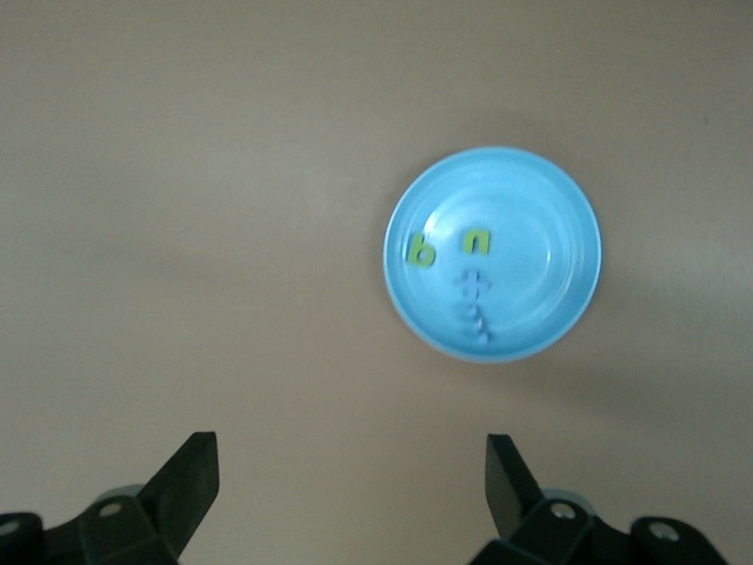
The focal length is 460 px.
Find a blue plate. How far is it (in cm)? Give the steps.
Location: (492, 241)
Endpoints: (384, 254), (600, 254)
Size in the image = 600 − 384 = 216 px
True size ≈ 20.0 cm
Distance = focal length × true size ÷ size in the image = 460 × 20.0 ÷ 216 = 42.6 cm
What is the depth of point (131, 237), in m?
0.511
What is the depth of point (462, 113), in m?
0.440
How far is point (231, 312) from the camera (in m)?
0.503
